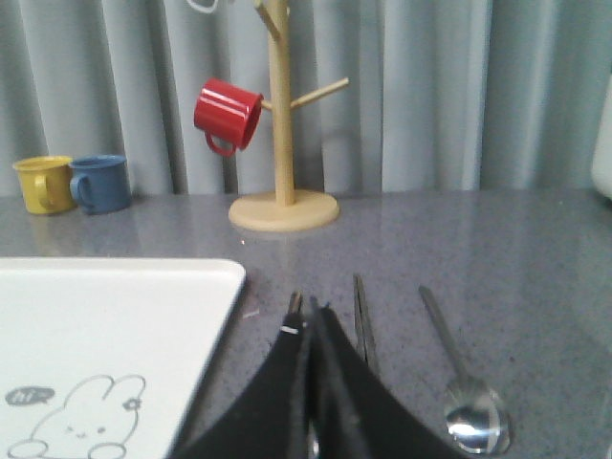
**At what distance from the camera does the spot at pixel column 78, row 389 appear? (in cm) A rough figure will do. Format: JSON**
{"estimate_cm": 31}

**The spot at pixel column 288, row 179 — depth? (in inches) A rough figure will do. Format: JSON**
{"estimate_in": 25}

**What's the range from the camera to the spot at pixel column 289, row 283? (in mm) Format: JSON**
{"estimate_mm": 444}

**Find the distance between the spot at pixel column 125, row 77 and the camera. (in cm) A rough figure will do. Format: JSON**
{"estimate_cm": 69}

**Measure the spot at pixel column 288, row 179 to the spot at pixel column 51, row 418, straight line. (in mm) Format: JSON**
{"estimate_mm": 403}

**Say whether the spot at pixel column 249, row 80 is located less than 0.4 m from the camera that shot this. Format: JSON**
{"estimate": false}

